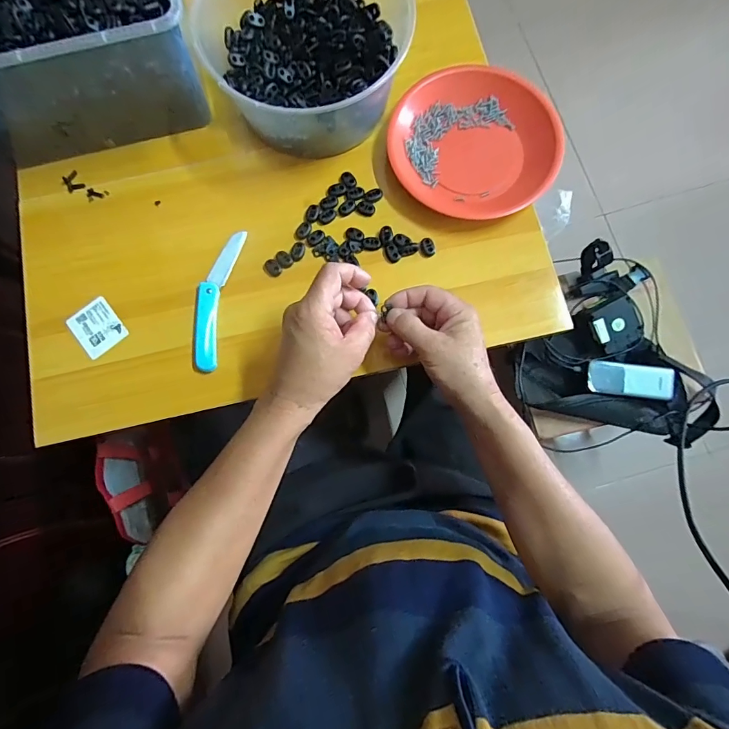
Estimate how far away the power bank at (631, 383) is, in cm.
67.3
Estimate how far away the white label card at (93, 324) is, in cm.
46.8
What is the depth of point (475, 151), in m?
0.469
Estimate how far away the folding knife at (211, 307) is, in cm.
46.4
